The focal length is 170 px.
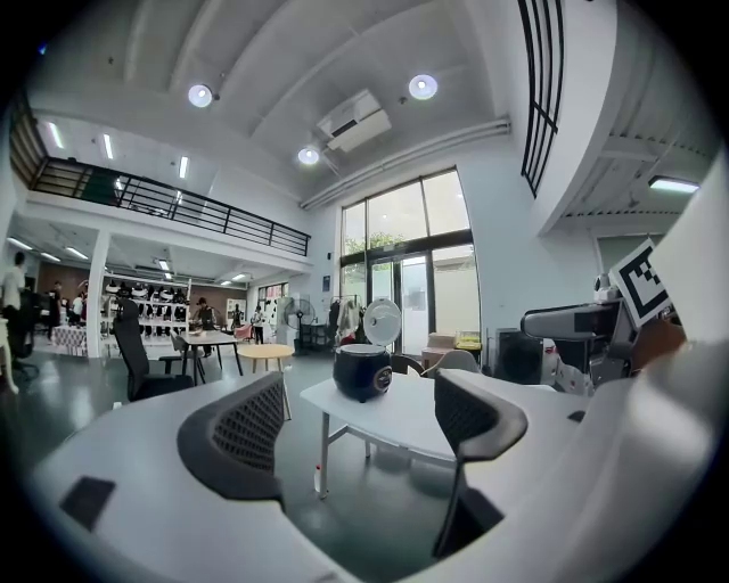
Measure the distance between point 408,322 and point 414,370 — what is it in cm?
252.5

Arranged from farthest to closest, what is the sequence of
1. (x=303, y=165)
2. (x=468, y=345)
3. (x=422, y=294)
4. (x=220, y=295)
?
(x=220, y=295) → (x=303, y=165) → (x=422, y=294) → (x=468, y=345)

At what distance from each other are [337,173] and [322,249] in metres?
2.774

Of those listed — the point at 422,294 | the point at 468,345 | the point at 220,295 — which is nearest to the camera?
the point at 468,345

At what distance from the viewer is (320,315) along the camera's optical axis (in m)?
6.001

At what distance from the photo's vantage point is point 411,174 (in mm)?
4490

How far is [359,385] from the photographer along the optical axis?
2.334 ft

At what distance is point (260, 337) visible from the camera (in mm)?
7244

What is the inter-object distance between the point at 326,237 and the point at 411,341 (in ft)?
15.141

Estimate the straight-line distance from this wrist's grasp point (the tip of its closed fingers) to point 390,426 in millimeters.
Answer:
662

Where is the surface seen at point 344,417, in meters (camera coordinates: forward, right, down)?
(0.613, -0.078, 0.527)

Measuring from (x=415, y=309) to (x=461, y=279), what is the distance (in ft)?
4.508

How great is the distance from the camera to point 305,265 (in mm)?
6412

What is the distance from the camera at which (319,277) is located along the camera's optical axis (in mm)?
6214

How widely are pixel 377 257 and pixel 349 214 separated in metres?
2.372

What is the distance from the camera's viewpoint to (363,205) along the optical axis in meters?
5.821

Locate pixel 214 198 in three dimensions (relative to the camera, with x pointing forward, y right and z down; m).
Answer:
(4.032, -4.616, -2.802)

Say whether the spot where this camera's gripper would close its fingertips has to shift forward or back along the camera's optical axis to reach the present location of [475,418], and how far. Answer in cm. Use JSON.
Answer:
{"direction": "back", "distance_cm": 2.7}

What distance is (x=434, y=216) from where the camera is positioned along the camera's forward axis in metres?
4.259

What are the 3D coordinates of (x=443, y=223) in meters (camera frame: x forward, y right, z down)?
(4.099, 2.065, -1.685)

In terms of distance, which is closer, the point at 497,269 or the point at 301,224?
the point at 497,269

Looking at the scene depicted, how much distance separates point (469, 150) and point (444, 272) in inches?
133.72

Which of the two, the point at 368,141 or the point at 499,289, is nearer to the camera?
the point at 499,289

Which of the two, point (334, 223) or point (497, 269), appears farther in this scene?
point (334, 223)

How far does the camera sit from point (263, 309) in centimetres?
785.9

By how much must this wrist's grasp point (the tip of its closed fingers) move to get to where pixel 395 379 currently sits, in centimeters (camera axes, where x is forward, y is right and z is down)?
(93.4, 20.1, 54.0)

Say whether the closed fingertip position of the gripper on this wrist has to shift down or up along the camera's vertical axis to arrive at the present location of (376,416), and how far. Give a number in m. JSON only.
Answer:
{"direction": "down", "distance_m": 0.478}
